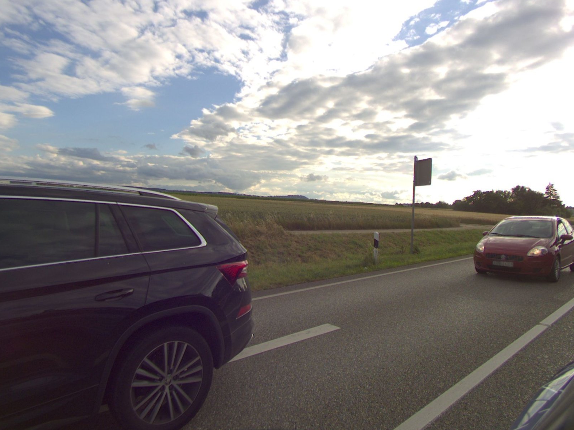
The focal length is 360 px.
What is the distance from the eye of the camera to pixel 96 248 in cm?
221

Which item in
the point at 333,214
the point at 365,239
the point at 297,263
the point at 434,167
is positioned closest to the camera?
the point at 297,263

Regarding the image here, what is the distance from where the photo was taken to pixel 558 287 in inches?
300

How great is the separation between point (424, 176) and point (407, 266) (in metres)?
5.36

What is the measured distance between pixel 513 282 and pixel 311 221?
508 inches

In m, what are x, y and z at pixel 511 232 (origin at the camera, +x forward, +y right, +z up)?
(10.38, 6.30, -0.46)

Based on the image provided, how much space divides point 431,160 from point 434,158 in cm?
14

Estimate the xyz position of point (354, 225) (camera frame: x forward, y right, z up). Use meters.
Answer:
(22.65, 4.22, -0.65)

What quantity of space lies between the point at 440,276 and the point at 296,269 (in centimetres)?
347

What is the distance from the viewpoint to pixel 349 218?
81.0 feet

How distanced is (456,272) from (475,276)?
0.59 metres

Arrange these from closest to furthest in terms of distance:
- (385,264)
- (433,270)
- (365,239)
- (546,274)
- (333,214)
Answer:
(546,274) → (433,270) → (385,264) → (365,239) → (333,214)

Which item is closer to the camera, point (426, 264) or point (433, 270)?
point (433, 270)

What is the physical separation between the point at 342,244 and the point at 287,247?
2965 millimetres

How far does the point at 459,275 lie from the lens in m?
8.94

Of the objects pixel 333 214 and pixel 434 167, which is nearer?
pixel 434 167

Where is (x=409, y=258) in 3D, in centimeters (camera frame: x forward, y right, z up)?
(1181, 397, -134)

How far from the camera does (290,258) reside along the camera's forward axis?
37.2ft

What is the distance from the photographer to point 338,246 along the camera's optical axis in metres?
14.4

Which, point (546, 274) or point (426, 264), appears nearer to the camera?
point (546, 274)

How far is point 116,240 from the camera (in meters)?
2.34

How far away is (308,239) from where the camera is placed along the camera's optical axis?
14275mm

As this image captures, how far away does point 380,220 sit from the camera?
25.2m
